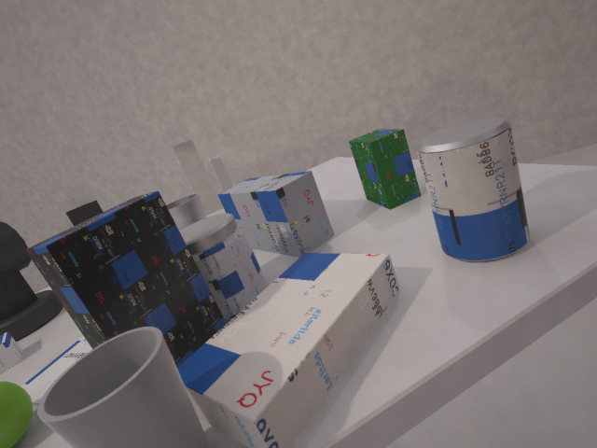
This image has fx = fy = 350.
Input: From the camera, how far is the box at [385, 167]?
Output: 48 cm.
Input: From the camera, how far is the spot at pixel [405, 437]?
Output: 97 cm.
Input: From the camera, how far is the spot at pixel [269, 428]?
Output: 20 cm.
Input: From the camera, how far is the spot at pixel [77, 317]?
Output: 27 cm.
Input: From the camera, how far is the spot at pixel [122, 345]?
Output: 22 cm.
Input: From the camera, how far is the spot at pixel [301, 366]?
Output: 22 cm.
